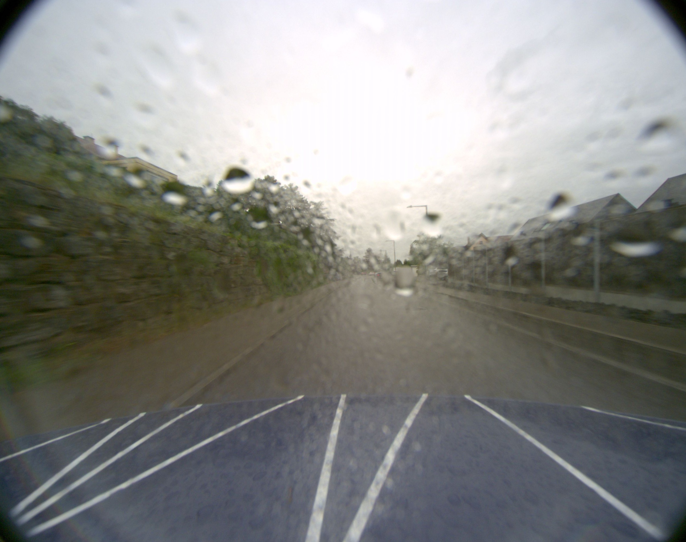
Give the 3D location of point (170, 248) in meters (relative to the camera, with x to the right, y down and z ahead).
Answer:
(-5.07, -0.75, 7.01)

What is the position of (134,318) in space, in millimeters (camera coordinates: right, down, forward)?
(-4393, 929, 5043)

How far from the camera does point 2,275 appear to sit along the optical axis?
3.52m

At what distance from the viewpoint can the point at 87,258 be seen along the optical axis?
180 inches

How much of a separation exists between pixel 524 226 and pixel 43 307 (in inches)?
2102

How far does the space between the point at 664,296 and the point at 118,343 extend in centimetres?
1324

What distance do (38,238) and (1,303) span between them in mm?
1273

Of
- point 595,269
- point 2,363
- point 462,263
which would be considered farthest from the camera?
point 462,263

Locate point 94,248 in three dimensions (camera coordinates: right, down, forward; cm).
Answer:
(-486, -49, 468)

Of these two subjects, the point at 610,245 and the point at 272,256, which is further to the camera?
the point at 272,256

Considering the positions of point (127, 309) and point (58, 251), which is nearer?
point (58, 251)

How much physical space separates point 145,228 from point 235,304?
150 inches

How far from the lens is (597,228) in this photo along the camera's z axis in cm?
842

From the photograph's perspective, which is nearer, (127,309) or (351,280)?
(127,309)

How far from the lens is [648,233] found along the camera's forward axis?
273 inches

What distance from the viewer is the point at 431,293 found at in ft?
52.2

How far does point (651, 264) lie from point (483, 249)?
31.3ft

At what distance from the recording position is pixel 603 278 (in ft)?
27.1

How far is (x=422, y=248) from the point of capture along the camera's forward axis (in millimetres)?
57225

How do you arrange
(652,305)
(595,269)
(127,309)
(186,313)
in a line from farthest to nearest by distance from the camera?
1. (595,269)
2. (652,305)
3. (186,313)
4. (127,309)

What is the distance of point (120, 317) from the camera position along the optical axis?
4.93 metres

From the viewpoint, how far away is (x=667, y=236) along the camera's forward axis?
21.2ft

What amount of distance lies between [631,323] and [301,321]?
9079 mm
